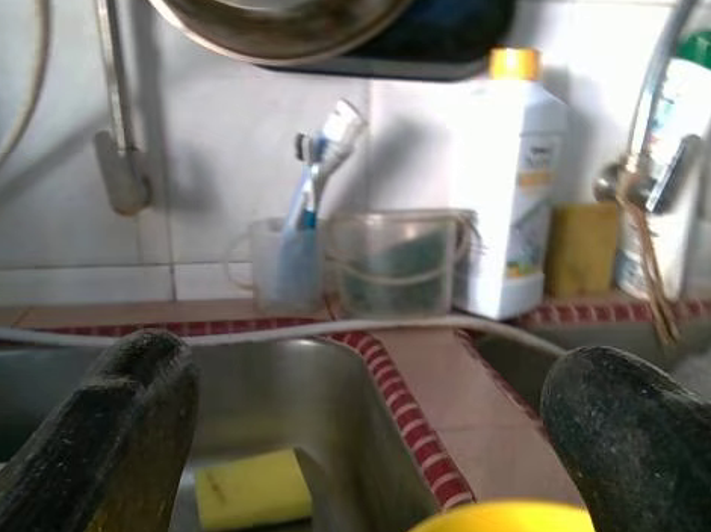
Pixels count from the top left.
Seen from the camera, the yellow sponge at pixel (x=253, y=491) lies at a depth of 52 centimeters.
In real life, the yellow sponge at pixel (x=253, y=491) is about 9 centimeters long.
